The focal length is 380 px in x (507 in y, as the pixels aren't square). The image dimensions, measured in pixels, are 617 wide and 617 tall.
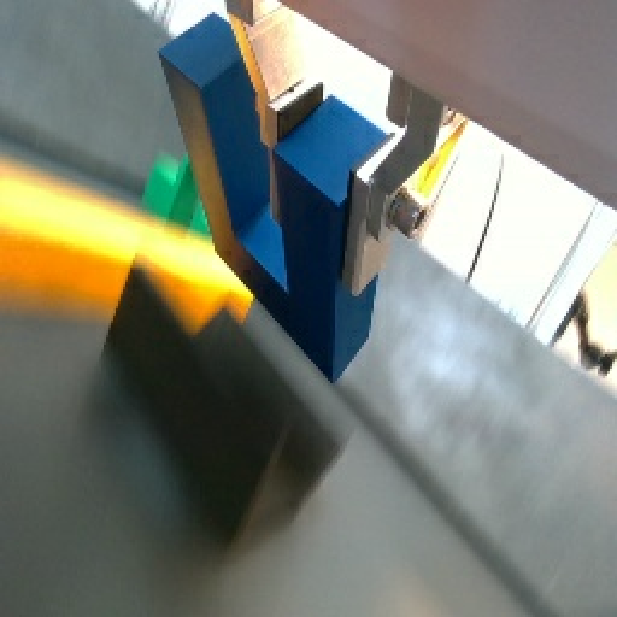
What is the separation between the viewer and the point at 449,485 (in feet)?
1.107

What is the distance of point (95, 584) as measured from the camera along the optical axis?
12.8 centimetres

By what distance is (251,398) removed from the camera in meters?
0.242

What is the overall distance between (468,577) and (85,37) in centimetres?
56.7

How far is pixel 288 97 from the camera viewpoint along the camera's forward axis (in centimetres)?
12.5

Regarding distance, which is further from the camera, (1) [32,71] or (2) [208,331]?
(1) [32,71]

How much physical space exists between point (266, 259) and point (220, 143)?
4.6 cm

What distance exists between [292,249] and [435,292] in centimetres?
34.2

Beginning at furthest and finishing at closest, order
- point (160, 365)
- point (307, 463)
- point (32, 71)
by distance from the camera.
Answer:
point (32, 71) > point (307, 463) > point (160, 365)

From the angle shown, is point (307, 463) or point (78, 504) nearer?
point (78, 504)

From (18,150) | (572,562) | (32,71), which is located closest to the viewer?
(572,562)

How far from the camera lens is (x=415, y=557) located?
25.3 centimetres

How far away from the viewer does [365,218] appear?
11.1cm

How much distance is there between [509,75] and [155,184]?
1.497 feet

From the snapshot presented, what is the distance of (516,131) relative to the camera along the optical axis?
0.209ft

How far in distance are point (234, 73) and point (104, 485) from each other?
0.457ft

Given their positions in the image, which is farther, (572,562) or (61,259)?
(572,562)

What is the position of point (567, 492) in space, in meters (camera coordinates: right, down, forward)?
(0.236, 0.121, 0.330)

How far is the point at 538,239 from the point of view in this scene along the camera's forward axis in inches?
33.32

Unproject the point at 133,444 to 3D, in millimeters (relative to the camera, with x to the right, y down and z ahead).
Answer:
(-82, 49, 183)

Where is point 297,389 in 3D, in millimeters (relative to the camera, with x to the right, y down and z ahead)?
(-2, 37, 241)

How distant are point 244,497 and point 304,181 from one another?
0.100 m

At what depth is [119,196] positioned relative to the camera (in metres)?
0.442
